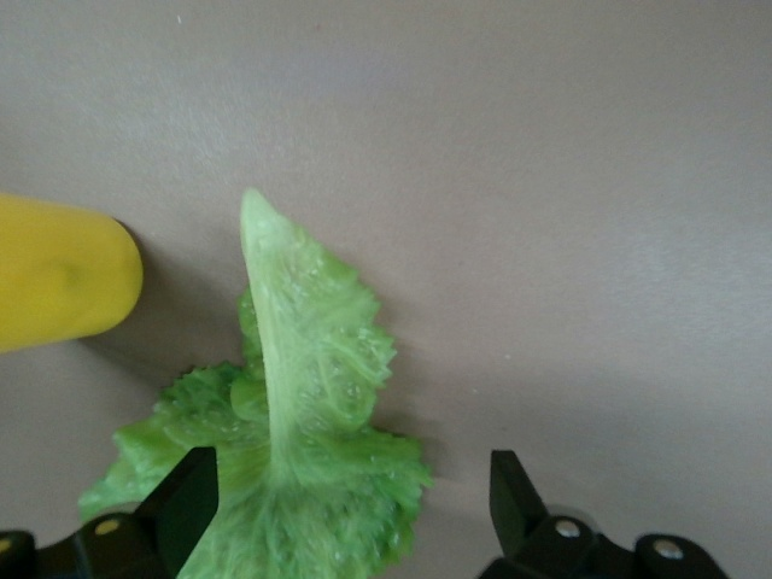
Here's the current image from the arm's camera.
For the fingertips to meet the yellow plastic squeeze bottle near x=70, y=265, what sideways, vertical and forward/back shift is required?
[1] right 0.081 m / down 0.070 m / back 0.023 m
[2] right 0.081 m / up 0.070 m / back 0.023 m
[3] left 0.081 m / down 0.070 m / back 0.023 m
[4] left 0.081 m / up 0.070 m / back 0.023 m
[4]
Before approaching the lettuce near x=320, y=489, how far must I move horizontally and vertically to be lined up (m)?
left 0.013 m / down 0.010 m
What depth would a depth sensor at the camera report for the lettuce near x=320, y=489?
[1] 0.284 m
[2] 0.163 m
[2]
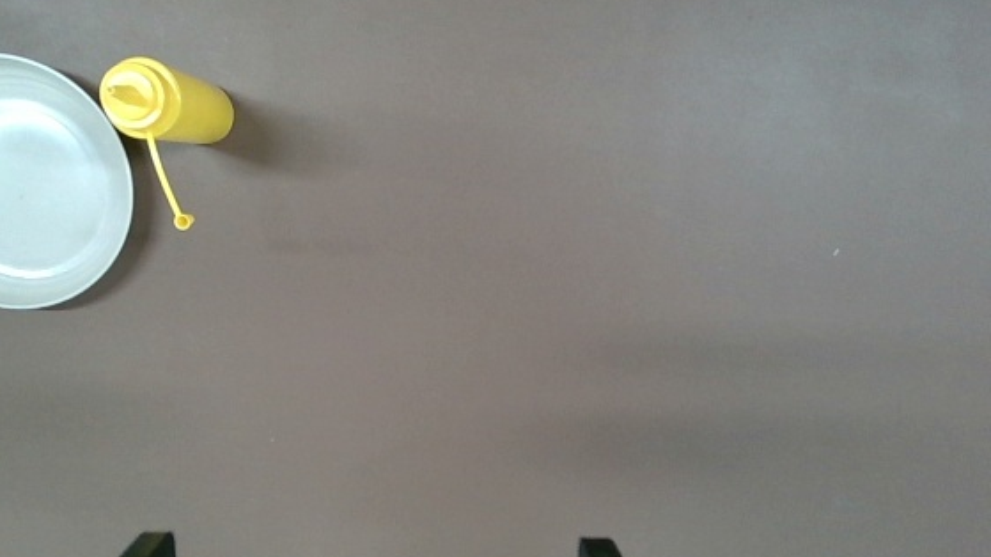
For the fingertips to meet the yellow plastic squeeze bottle near x=153, y=103, what sideways, vertical and forward/back shift is required?
[1] right 0.150 m / down 0.149 m / forward 0.262 m
[2] left 0.150 m / up 0.149 m / forward 0.262 m
[3] right 0.150 m / up 0.149 m / forward 0.262 m
[4] left 0.150 m / down 0.149 m / forward 0.262 m
[2]
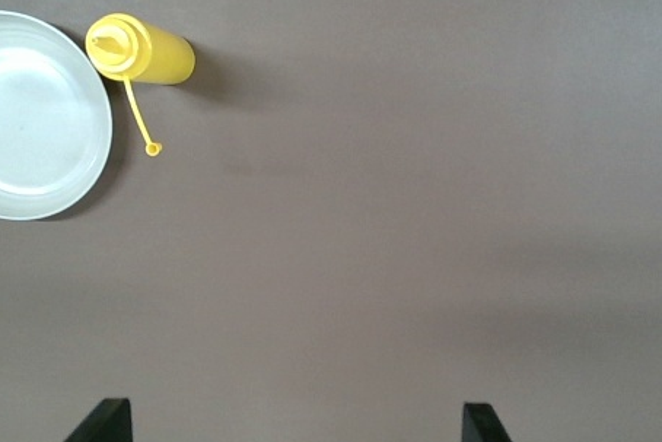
For the fingertips to meet the yellow plastic squeeze bottle near x=129, y=50, what sideways, vertical and forward/back shift is required?
[1] right 0.138 m / down 0.145 m / forward 0.260 m
[2] left 0.138 m / up 0.145 m / forward 0.260 m
[3] right 0.138 m / up 0.145 m / forward 0.260 m
[4] left 0.138 m / down 0.145 m / forward 0.260 m
[2]
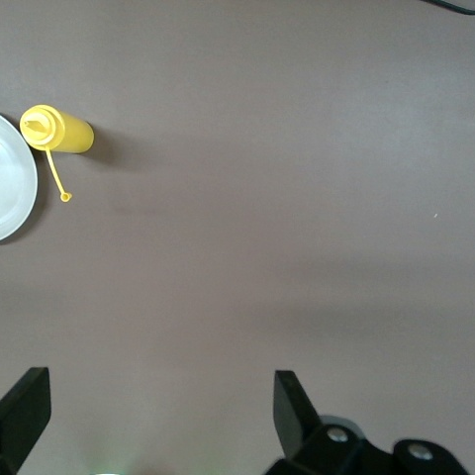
For the fingertips to meet the yellow plastic squeeze bottle near x=47, y=128, what sideways, vertical and forward/back shift is required?
[1] left 0.137 m / up 0.148 m / forward 0.258 m
[2] right 0.137 m / down 0.148 m / forward 0.258 m
[3] right 0.137 m / up 0.148 m / forward 0.258 m
[4] left 0.137 m / down 0.148 m / forward 0.258 m
[1]
